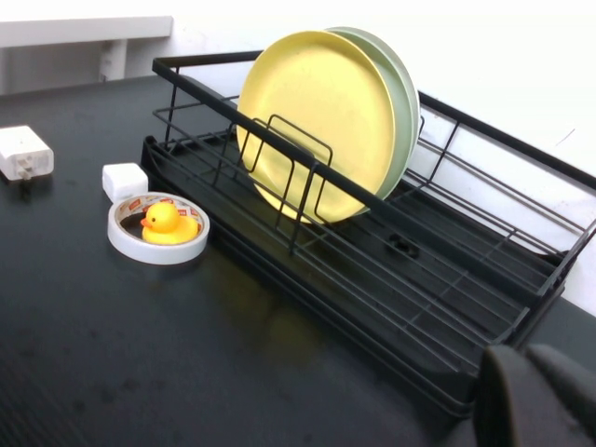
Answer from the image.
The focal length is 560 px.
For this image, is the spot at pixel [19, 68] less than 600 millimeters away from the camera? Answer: no
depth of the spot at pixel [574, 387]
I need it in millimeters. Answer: Close to 97 millimeters.
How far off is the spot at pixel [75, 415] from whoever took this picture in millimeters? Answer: Maybe 361 millimeters.
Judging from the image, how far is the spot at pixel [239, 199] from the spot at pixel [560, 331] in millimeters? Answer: 362 millimeters
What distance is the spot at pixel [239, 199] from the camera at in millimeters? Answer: 605 millimeters.
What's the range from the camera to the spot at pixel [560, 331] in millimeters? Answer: 592 millimeters or so.
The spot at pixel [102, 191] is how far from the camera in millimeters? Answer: Looks like 574 millimeters.
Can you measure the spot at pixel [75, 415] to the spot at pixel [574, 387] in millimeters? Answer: ~336 millimeters
